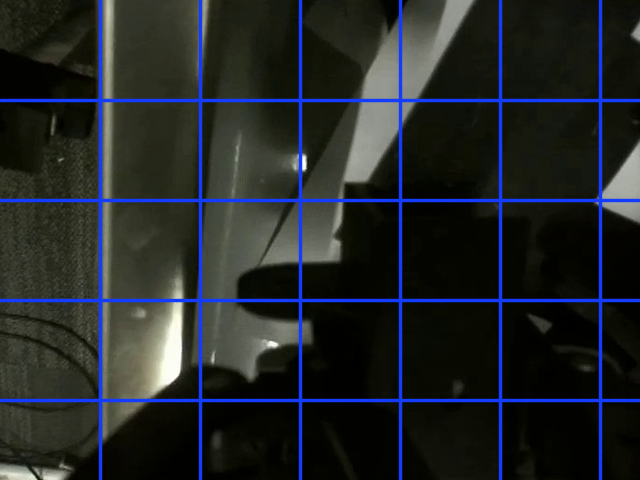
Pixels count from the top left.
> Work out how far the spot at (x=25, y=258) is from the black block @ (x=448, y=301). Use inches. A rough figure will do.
40
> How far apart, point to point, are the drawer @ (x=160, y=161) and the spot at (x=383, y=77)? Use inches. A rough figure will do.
3
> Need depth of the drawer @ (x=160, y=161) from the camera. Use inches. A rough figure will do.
4
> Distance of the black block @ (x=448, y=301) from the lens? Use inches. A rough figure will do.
5
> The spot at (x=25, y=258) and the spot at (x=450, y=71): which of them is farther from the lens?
spot at (x=25, y=258)
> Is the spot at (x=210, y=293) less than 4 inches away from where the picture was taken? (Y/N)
N
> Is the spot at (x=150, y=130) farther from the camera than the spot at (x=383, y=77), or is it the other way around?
spot at (x=383, y=77)
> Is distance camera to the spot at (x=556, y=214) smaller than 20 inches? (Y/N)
Y
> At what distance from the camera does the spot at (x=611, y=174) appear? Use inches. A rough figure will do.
8
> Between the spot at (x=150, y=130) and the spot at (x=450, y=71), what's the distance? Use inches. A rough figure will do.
4
